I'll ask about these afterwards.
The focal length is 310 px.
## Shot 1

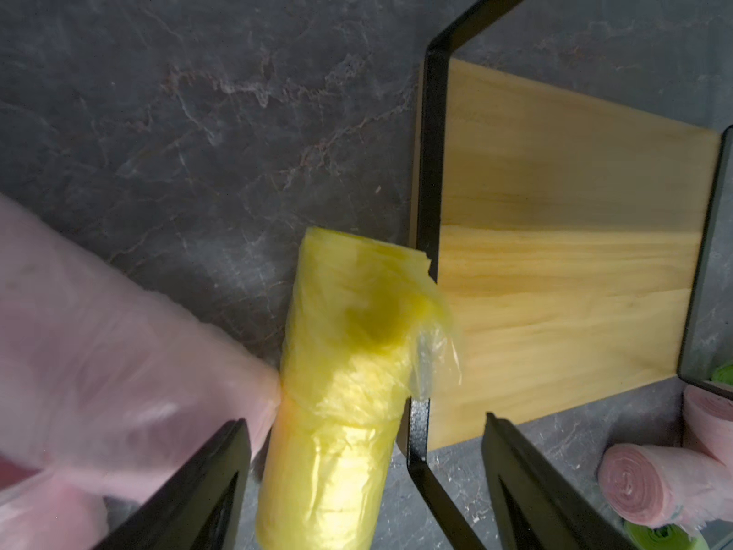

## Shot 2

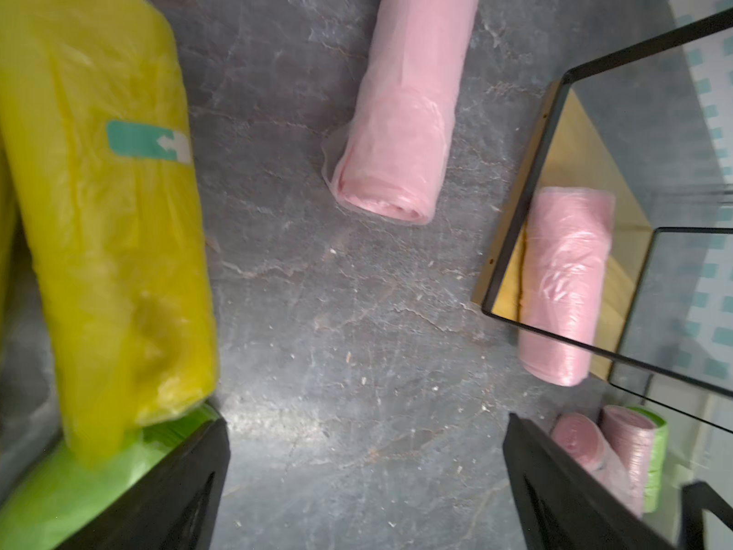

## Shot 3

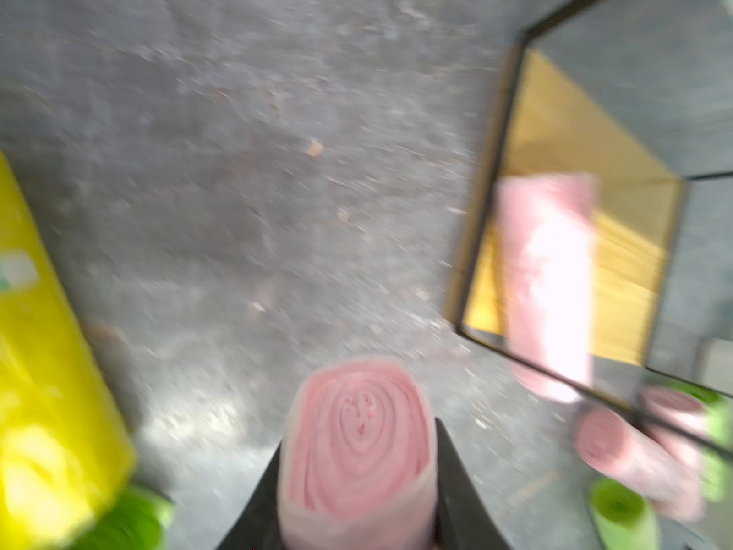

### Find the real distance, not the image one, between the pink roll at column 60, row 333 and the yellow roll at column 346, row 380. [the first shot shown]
3.3 in

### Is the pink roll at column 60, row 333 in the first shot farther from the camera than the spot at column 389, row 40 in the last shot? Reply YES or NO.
NO

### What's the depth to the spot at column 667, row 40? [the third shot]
12.9 in

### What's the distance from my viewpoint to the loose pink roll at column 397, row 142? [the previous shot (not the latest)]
5.8 in

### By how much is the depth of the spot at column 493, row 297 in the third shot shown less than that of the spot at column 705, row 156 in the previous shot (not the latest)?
11.2 in

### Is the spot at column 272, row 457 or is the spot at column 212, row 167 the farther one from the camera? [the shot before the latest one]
the spot at column 272, row 457

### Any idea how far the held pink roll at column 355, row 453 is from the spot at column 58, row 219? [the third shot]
6.2 in

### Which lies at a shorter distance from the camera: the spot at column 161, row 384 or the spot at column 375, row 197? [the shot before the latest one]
the spot at column 161, row 384

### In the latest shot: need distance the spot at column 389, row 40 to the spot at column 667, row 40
13.9 in

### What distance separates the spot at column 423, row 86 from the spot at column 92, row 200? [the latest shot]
7.7 in

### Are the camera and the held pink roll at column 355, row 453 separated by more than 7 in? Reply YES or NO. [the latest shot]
NO

